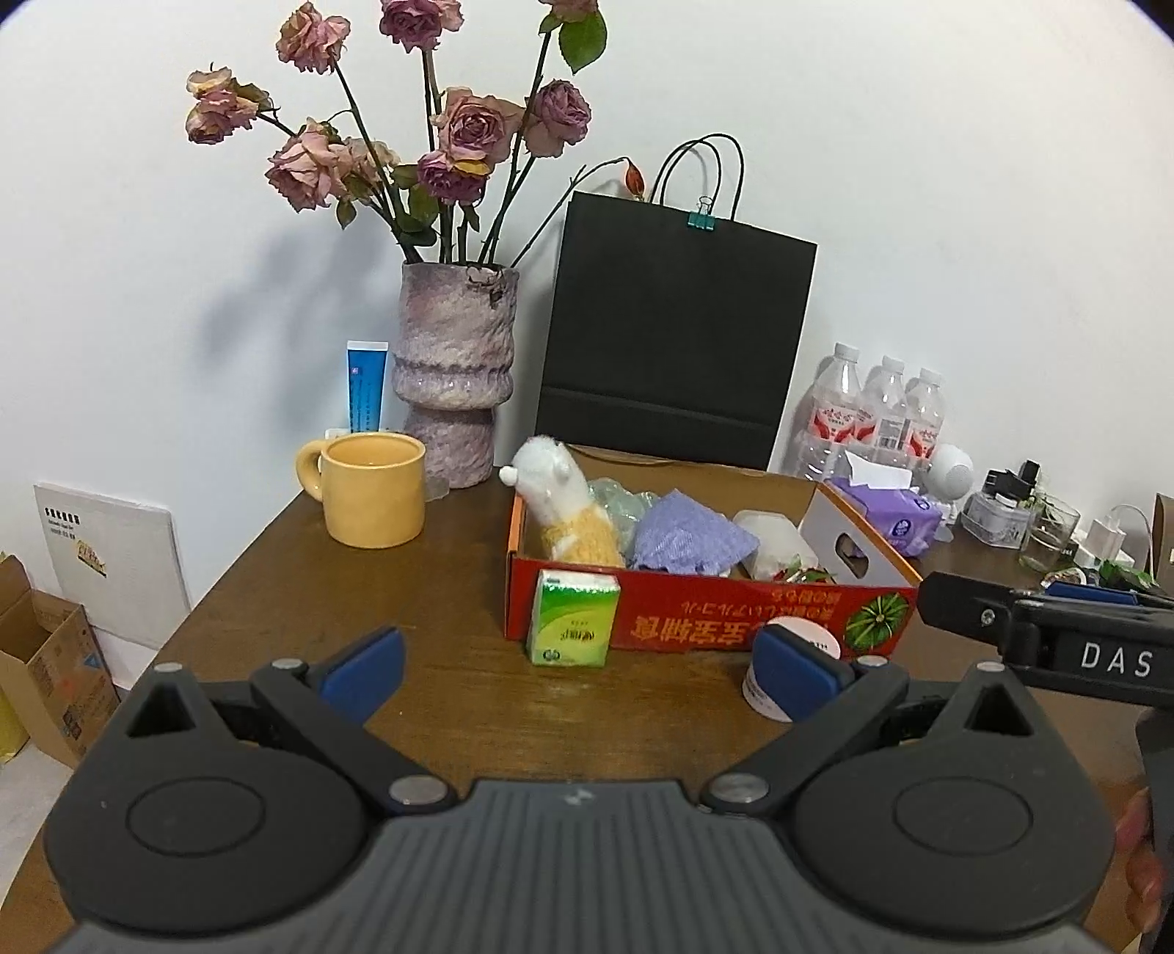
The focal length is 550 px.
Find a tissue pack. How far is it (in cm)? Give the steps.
Location: (573, 618)
Edge pixels: (531, 614), (612, 626)
Size in pixels = √((612 − 531)² + (626 − 614)²) = 82 px
True size ≈ 5.3 cm
Depth = focal length × true size ÷ size in pixels = 550 × 5.3 ÷ 82 = 35.5 cm
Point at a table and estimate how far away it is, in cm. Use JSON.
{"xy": [412, 587], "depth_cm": 41.5}
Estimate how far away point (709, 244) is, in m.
0.49
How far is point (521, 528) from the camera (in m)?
0.41
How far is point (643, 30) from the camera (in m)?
0.48
